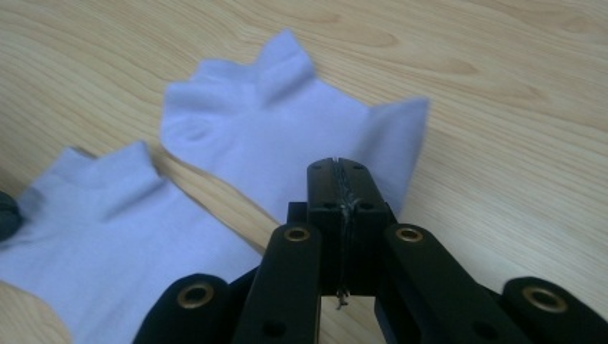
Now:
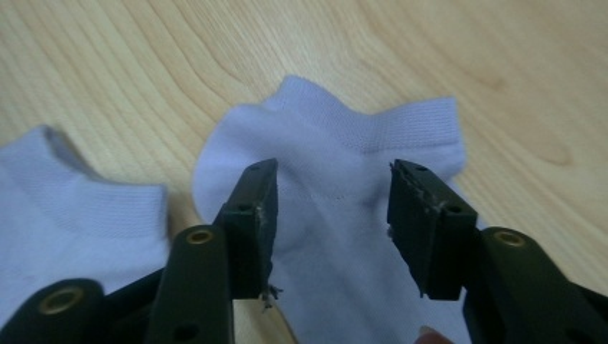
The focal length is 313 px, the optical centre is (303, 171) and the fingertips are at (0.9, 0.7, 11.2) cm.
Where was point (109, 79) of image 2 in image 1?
[100, 112]
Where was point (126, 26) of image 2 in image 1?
[101, 81]
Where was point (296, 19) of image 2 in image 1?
[198, 36]
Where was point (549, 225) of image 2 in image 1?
[394, 80]
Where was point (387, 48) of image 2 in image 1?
[259, 28]
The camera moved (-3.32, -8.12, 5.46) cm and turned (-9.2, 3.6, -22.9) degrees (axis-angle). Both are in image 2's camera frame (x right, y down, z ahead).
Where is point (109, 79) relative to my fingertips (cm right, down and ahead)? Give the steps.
In image 1: (100, 112)
Lens distortion: small
With the camera's turn undone = (100, 112) rotated by (9.2, -3.6, 22.9) degrees = (111, -34)
Disparity in y = -34 - 79 = -113 px
Pixels from centre = -34 - 171 = -205 px
Depth = (focal length · move down - pixels from centre · move ahead) / disparity = (313 · (-8.12) - (-205) · 5.46) / (-113) = (-2541.56 - (-1119.3)) / (-113) = -1422.26 / (-113) = 12.6 cm
Right of the camera = (x - centre x) · depth / focal length = (109 - 303) · 12.6 / 313 = -7.8 cm
Down from the camera = (y - centre y) · depth / focal length = (79 - 171) · 12.6 / 313 = -3.7 cm
From the fingertips = (right, down, depth) - fingertips = (-7.8, -3.7, 12.6) - (0.9, 0.7, 11.2) = (-8.7, -4.4, 1.4) cm
Between the fingers? no
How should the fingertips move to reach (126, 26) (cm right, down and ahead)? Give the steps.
In image 1: (101, 81)
Lens distortion: small
With the camera's turn undone = (101, 81) rotated by (9.2, -3.6, 22.9) degrees = (123, -68)
Disparity in y = -68 - 26 = -94 px
Pixels from centre = -68 - 171 = -239 px
Depth = (focal length · move down - pixels from centre · move ahead) / disparity = (313 · (-8.12) - (-239) · 5.46) / (-94) = (-2541.56 - (-1304.94)) / (-94) = -1236.62 / (-94) = 13.2 cm
Right of the camera = (x - centre x) · depth / focal length = (126 - 303) · 13.2 / 313 = -7.5 cm
Down from the camera = (y - centre y) · depth / focal length = (26 - 171) · 13.2 / 313 = -6.1 cm
From the fingertips = (right, down, depth) - fingertips = (-7.5, -6.1, 13.2) - (0.9, 0.7, 11.2) = (-8.4, -6.8, 2.0) cm
Between the fingers? no
